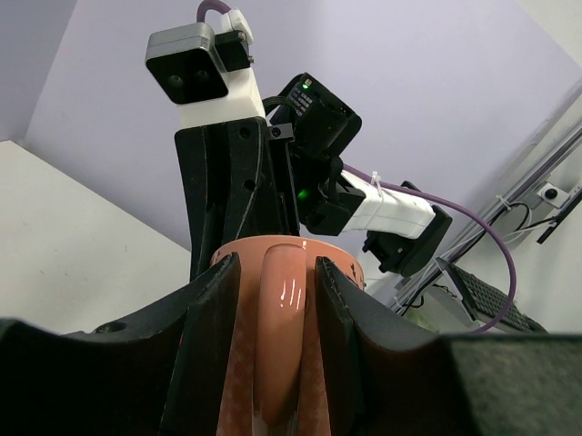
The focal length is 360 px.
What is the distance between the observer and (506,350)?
3.3 cm

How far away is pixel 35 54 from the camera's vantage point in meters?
0.716

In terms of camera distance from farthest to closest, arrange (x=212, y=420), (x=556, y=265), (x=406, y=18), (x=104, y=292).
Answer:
1. (x=556, y=265)
2. (x=406, y=18)
3. (x=104, y=292)
4. (x=212, y=420)

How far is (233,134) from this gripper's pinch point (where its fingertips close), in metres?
0.099

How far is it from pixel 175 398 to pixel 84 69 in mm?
919

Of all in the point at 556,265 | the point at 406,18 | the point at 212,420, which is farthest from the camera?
the point at 556,265

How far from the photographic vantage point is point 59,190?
771mm

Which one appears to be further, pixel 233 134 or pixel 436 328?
pixel 436 328

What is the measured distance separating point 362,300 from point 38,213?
0.778 metres

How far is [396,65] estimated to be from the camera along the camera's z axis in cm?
75.5

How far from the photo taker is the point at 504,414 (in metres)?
0.029

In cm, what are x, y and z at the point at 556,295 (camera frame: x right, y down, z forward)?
(76.2, 21.5, 100.3)

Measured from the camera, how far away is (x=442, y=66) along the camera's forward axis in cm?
75.2

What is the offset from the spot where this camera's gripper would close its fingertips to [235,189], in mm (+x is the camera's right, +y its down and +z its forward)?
(-26, -36, 57)

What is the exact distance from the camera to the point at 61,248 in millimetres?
651

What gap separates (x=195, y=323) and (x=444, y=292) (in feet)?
3.065

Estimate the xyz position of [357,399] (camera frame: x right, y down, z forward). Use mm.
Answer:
(12, 31, 62)

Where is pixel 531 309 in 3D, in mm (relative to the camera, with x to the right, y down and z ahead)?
(702, 258, 1021)

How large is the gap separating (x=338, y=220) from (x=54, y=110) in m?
0.804

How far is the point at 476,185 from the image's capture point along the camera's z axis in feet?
2.776

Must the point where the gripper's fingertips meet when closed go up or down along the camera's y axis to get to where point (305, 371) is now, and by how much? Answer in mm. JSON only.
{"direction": "down", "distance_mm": 33}

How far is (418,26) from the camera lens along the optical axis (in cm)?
72.6

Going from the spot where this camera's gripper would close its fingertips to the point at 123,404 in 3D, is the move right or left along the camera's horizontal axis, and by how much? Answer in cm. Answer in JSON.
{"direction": "left", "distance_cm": 2.0}

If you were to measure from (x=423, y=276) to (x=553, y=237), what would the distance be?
0.382 m

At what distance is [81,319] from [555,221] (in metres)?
0.861

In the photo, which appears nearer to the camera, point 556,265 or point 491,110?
point 491,110

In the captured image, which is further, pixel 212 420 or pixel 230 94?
pixel 230 94
